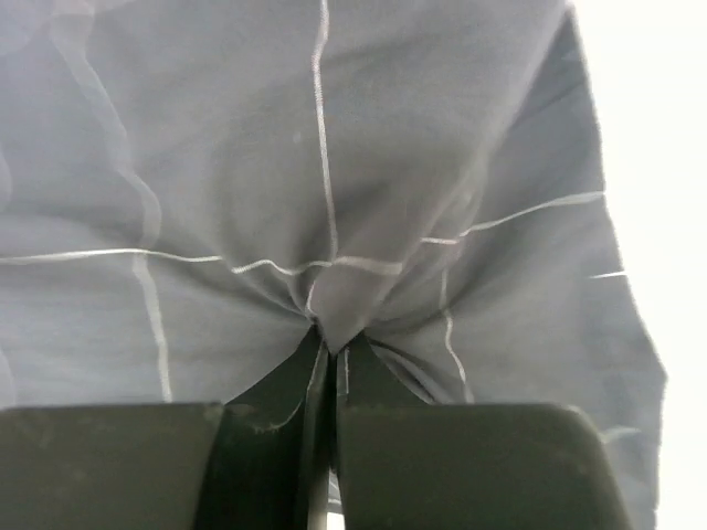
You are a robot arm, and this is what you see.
If I'm looking through this camera, how far away is the point at 61,293? Round it.
0.15m.
Give me the depth of the point at 143,194. Round it.
0.14m.
the depth at the point at 221,314? Round it.
0.15m.
